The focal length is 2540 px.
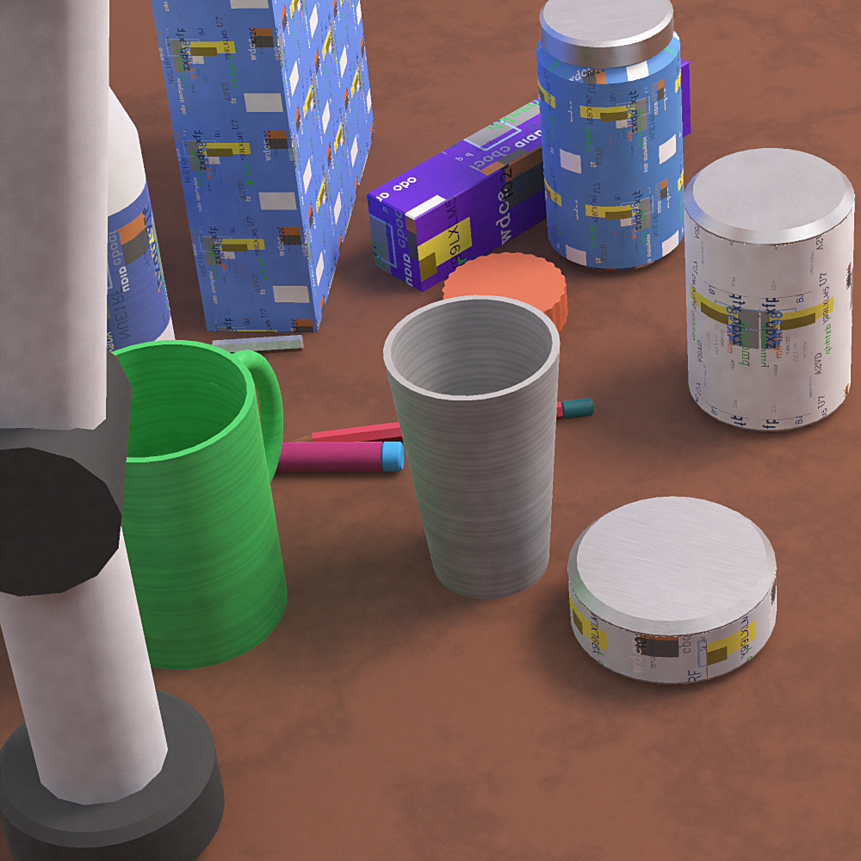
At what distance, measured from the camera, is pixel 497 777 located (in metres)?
0.99

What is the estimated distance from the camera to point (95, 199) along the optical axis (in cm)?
80.2

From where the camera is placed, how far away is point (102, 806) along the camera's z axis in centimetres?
95.1

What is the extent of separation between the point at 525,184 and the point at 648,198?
76mm

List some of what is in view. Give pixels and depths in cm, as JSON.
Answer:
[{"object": "jar", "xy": [611, 131], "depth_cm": 120.1}, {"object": "cup", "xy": [480, 438], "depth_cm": 101.2}]

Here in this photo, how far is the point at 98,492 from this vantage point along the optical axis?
846 millimetres

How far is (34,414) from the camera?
83.8 cm

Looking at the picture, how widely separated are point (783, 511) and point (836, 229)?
0.12m

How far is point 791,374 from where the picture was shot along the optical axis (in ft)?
3.68

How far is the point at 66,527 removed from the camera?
0.85 meters

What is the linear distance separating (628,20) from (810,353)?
0.621 feet

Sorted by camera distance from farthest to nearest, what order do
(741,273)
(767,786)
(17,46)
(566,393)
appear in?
(566,393)
(741,273)
(767,786)
(17,46)

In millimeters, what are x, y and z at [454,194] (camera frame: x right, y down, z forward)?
(12, -116, 1245)

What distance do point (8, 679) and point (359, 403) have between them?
22.6 centimetres

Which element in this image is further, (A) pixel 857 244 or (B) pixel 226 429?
(A) pixel 857 244

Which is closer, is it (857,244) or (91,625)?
(91,625)

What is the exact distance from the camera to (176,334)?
1248 millimetres

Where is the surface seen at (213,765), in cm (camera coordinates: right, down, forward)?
(-8.3, 12.8, 96.8)
